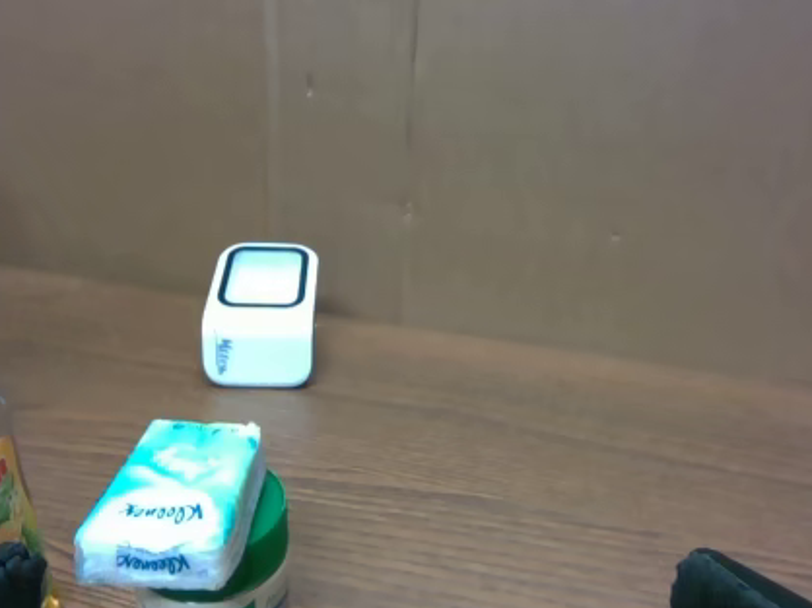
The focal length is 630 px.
(1) If I crop the image to keep only what lies left of the gripper, will the Kleenex pack still be in the crop?
Solution: yes
(2) Suppose another picture is butted against this photo's left edge. Is the Kleenex pack nearer that shared border than the opposite edge?
Solution: yes
